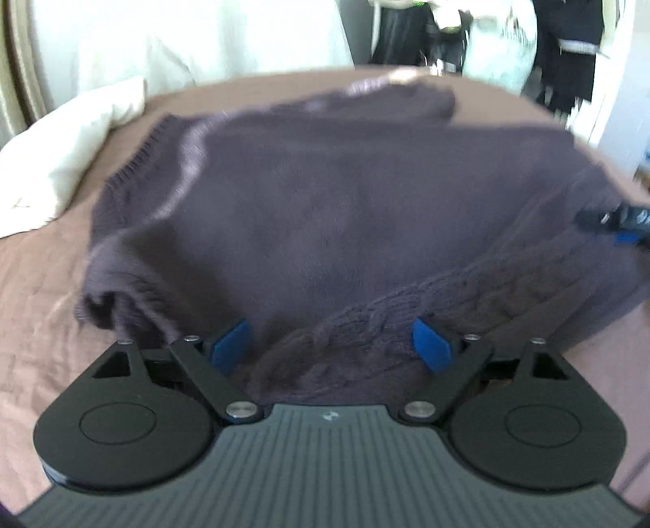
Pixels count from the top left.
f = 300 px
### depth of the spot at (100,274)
About 0.151m.

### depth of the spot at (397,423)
About 0.060m.

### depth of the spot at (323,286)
About 0.192m.

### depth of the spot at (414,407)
About 0.065m.

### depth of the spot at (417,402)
About 0.067m.

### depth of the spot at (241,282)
About 0.195m.

